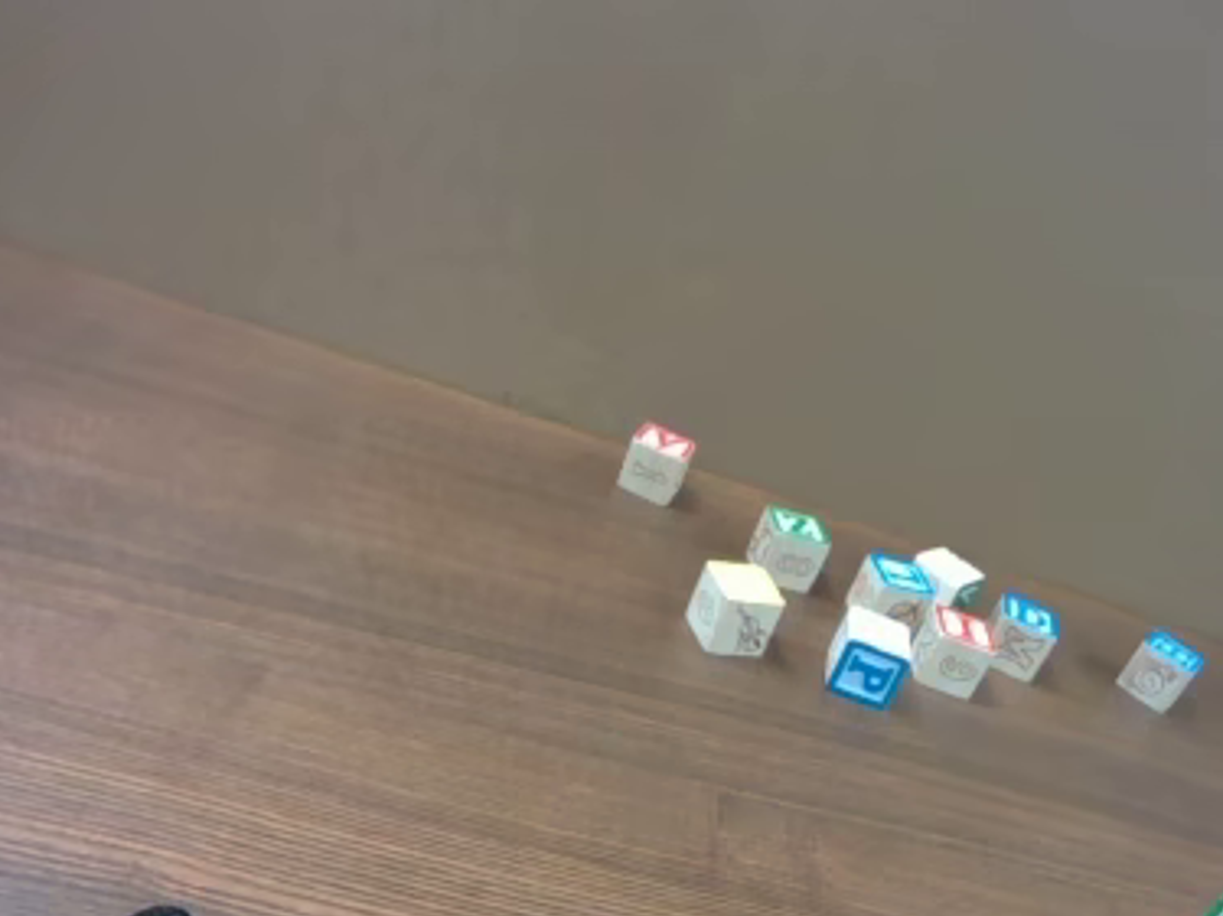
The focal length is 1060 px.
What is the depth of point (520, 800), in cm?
34.7
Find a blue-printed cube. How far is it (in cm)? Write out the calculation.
Location: (869, 650)
Opposite edges: (855, 697), (885, 618)
Size in the image = sqrt((885 - 855)^2 + (697 - 618)^2) = 85 px
Real size: about 3.8 cm
Depth = focal length * real size / size in the image = 1060 * 3.8 / 85 = 47.4 cm
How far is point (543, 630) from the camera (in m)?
0.434
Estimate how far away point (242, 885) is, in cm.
28.3
